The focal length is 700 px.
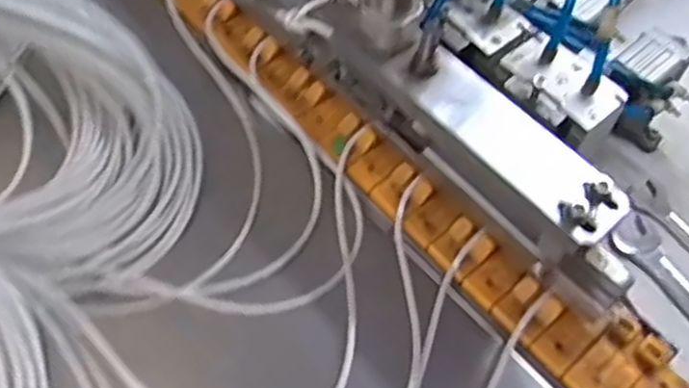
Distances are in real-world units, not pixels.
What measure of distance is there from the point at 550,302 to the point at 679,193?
311 millimetres

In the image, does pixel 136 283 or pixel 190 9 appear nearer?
pixel 136 283

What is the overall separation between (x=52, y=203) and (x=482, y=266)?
0.826 ft

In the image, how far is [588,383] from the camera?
38.7 cm

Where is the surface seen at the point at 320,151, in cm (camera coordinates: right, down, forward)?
(-1.5, -2.8, 45.3)

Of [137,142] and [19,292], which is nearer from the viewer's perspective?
[19,292]

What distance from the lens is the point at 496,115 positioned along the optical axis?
383 millimetres

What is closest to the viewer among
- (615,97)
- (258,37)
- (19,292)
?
(19,292)

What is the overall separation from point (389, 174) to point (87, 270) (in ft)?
0.61

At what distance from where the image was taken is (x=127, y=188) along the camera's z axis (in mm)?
420

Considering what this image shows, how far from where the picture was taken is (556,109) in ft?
1.35

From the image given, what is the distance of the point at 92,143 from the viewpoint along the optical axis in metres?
0.44

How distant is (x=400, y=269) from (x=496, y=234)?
0.198 feet

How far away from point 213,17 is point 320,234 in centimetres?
19.6

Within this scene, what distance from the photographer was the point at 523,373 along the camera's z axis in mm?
397

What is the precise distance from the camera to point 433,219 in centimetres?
43.4

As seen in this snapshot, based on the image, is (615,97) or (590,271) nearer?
(590,271)

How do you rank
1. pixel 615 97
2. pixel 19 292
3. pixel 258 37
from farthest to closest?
pixel 258 37, pixel 615 97, pixel 19 292

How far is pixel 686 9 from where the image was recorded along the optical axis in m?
0.81

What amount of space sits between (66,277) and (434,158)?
21.8 centimetres

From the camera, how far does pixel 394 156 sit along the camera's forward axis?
44.7 cm

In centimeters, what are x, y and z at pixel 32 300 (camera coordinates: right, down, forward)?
(-16.6, 5.6, 37.7)

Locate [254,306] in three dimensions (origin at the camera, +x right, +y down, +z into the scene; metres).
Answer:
(-0.050, 0.062, 0.395)
